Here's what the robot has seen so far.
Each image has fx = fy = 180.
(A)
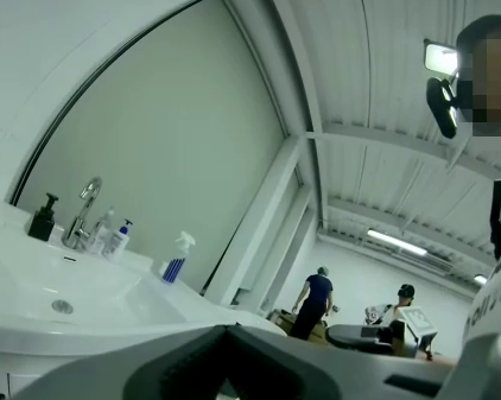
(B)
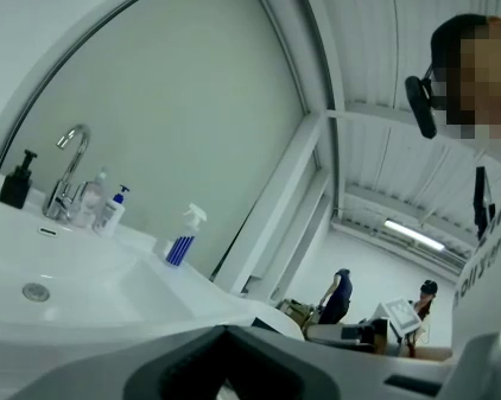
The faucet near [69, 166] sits 1ft from the camera.
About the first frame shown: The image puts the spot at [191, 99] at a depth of 3ft.
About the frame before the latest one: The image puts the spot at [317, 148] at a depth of 7ft.
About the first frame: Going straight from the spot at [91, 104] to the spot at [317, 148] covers 7ft.
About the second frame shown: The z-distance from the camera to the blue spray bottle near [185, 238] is 2ft.
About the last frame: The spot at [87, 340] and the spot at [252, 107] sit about 5ft from each other.
